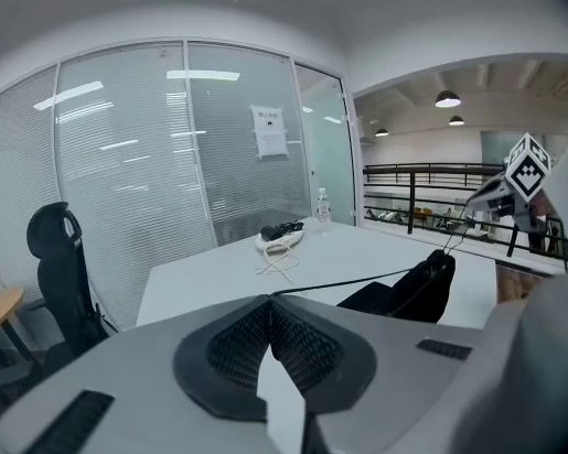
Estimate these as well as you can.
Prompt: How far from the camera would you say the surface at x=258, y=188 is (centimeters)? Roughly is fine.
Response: 143 cm

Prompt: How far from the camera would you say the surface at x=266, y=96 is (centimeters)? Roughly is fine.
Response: 127 cm

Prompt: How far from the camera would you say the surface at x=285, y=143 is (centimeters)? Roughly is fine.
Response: 149 cm

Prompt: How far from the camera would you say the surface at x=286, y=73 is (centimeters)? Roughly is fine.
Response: 132 cm

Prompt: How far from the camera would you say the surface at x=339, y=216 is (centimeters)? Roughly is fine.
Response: 236 cm

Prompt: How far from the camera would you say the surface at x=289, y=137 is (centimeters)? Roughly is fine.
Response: 150 cm

